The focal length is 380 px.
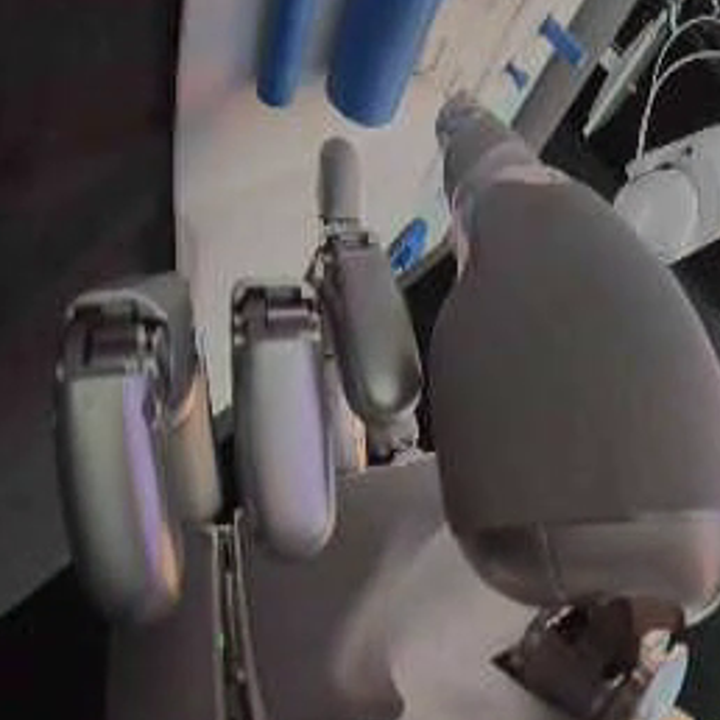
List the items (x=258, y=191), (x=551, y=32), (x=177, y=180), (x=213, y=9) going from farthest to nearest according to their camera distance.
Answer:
(x=551, y=32)
(x=258, y=191)
(x=177, y=180)
(x=213, y=9)

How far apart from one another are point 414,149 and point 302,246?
0.319 ft

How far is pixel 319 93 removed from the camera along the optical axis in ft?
0.472

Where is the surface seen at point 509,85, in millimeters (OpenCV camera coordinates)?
(127, -188, 267)

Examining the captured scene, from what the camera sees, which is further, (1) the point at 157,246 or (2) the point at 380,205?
(2) the point at 380,205

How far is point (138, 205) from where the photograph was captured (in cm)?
12.7

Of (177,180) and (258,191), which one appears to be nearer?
(177,180)

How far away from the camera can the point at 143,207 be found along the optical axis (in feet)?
0.428

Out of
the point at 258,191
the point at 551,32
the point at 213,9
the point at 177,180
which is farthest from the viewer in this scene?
the point at 551,32

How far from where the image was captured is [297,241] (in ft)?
0.740

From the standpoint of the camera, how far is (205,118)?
0.116m

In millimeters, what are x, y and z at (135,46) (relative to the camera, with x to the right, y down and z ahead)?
(-69, -67, 83)

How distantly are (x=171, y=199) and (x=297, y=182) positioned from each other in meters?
0.067

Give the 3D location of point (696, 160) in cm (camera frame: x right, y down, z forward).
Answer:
(38.7, -16.4, 28.9)

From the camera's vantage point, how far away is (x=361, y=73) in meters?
0.118

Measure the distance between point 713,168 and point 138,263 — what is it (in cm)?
53.1

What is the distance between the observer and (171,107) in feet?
0.352

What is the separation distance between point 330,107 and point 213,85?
0.209 feet

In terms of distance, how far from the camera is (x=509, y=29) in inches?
7.67

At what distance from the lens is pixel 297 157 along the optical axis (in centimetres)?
16.7

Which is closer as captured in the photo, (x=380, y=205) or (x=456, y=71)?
(x=456, y=71)

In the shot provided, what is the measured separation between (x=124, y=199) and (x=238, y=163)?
0.158ft

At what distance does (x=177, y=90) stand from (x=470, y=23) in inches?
5.64
